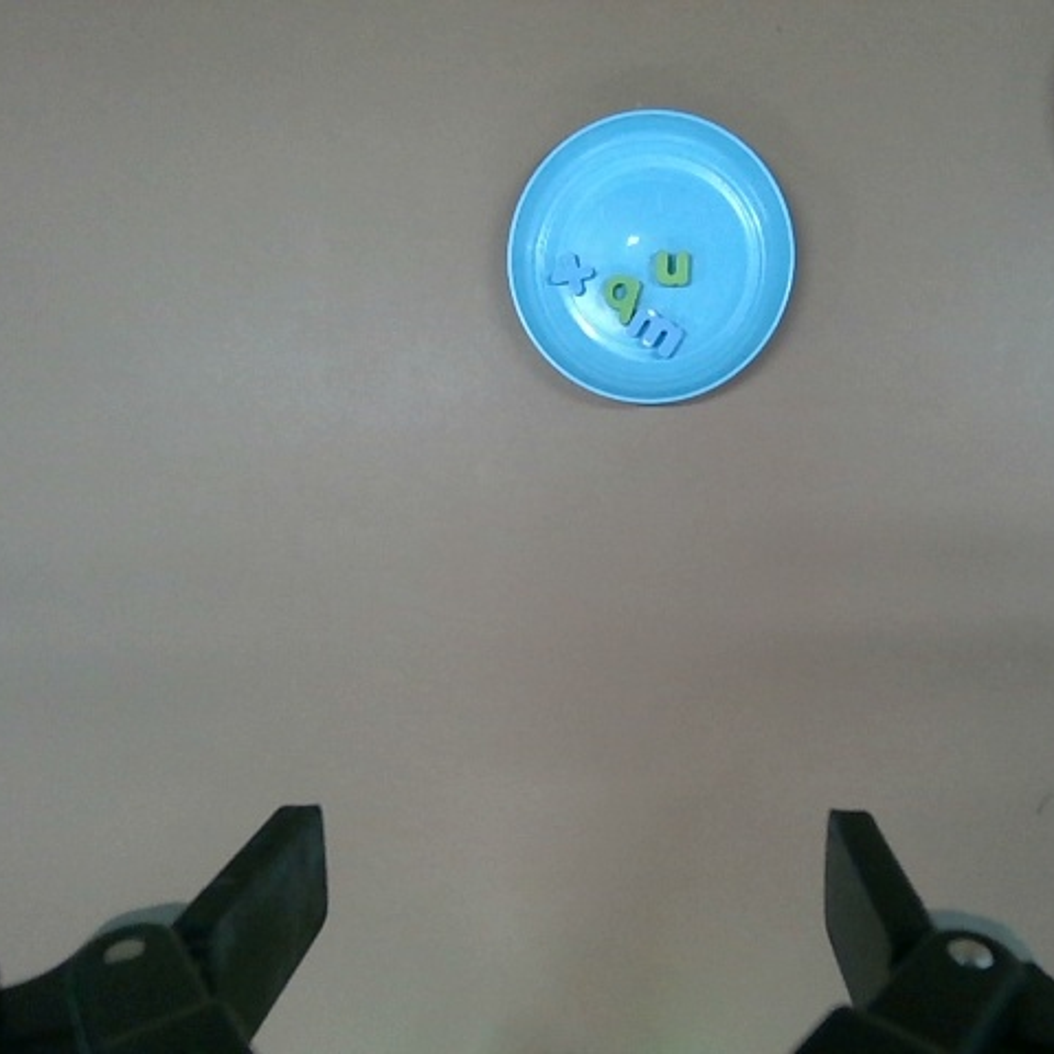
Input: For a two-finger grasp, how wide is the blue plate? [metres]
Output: Roughly 0.200 meters.
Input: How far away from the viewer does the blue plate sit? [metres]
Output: Estimated at 0.607 meters.
